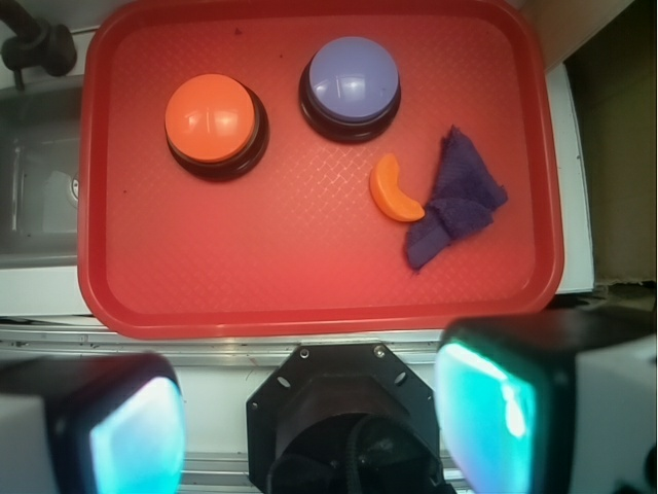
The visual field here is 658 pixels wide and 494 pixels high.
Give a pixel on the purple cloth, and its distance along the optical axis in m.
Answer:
[454, 199], 0.271 m

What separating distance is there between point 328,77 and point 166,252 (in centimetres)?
19.5

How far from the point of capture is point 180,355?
0.283 metres

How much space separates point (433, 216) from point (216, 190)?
183 millimetres

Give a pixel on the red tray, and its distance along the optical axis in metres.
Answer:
(309, 298), 0.287 metres

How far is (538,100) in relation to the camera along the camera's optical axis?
290 millimetres

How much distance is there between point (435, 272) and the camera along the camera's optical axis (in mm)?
289

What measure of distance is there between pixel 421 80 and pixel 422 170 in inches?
3.26

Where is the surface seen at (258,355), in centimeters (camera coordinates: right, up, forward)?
(-4.5, -8.7, 28.5)

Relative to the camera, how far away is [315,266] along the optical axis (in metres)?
0.287

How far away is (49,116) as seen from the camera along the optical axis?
301 mm

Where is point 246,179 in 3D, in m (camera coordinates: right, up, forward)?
(-0.057, 0.062, 0.289)

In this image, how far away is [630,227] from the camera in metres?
0.262

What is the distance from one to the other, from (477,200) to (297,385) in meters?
0.210

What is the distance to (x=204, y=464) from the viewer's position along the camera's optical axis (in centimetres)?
27.9

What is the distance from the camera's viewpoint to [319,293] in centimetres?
28.7
